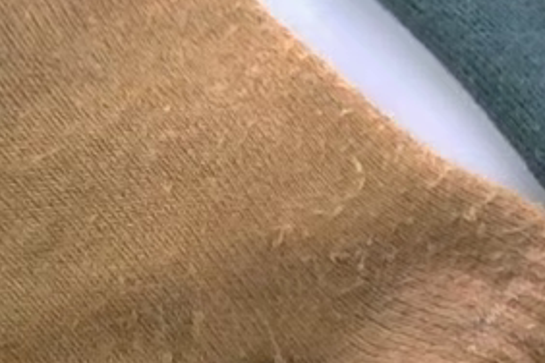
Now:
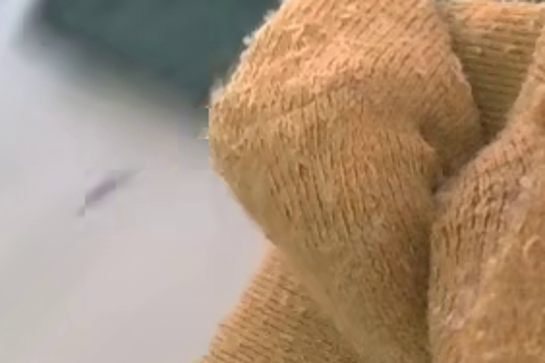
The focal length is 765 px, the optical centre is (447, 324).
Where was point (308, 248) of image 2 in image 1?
moved
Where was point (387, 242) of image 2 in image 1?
moved
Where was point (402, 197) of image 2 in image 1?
out of view
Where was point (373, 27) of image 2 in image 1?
out of view
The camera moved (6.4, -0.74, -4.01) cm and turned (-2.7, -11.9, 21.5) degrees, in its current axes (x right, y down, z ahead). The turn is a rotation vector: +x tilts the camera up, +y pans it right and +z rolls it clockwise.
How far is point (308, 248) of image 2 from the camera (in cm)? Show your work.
In image 1: it moved, so can't triangulate
Depth ≈ 7.9 cm
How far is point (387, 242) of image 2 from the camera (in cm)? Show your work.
In image 1: it moved, so can't triangulate
Depth ≈ 7.7 cm
